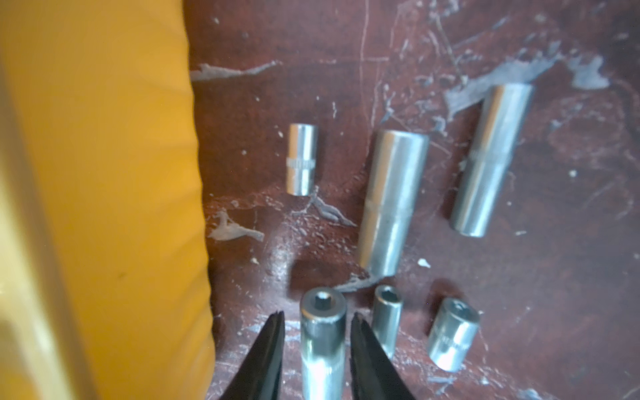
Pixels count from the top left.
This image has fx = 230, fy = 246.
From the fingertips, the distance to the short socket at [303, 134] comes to 0.073 meters.
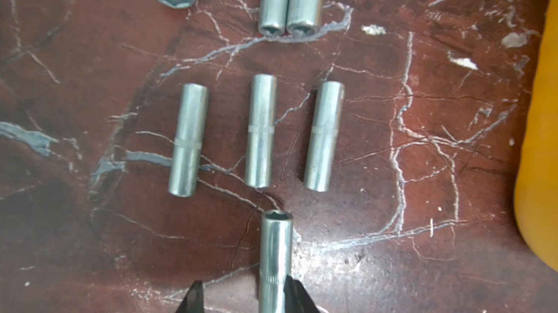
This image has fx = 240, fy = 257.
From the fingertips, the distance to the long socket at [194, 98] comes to 0.075 meters.
